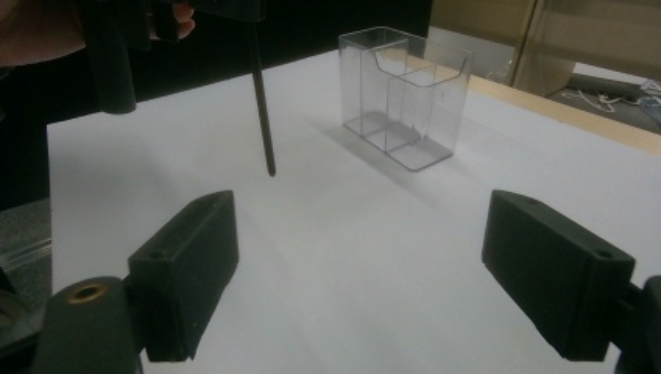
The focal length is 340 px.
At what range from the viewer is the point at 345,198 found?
0.30 meters

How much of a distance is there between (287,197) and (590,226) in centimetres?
24.9

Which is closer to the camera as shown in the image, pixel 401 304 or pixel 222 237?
pixel 222 237

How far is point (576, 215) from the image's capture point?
27.5cm

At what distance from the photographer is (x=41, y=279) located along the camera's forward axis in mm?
995

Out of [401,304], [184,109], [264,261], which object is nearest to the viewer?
[401,304]

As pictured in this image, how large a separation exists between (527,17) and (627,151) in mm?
1418

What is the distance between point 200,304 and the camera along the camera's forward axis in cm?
7.4

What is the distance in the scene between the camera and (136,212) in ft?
1.00

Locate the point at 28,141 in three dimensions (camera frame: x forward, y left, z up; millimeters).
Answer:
(899, 805, 122)

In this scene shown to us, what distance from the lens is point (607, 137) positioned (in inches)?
15.60

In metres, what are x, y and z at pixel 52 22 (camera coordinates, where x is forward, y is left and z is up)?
(0.237, 0.196, 0.116)

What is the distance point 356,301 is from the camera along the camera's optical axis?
0.742 feet

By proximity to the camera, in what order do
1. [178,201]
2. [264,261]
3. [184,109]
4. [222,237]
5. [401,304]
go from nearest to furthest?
1. [222,237]
2. [401,304]
3. [264,261]
4. [178,201]
5. [184,109]

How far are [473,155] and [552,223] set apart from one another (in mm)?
293

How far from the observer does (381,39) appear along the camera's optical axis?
1.208 feet

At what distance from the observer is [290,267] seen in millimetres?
250

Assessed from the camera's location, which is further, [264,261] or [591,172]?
[591,172]

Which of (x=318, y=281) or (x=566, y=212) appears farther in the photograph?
(x=566, y=212)

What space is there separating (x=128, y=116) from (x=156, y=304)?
469 mm

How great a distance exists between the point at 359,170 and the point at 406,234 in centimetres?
9.2

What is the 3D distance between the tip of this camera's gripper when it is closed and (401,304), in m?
0.14

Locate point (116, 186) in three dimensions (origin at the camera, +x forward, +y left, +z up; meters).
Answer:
(0.336, 0.213, 0.000)

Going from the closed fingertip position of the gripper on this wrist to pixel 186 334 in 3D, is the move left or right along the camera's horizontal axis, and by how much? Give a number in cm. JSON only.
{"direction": "left", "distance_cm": 3.8}

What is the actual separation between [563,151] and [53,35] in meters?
0.45

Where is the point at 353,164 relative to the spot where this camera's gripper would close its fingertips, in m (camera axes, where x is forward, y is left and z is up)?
(0.232, -0.015, 0.029)

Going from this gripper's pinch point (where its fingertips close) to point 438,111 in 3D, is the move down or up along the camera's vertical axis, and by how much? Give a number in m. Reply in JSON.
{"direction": "up", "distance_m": 0.073}
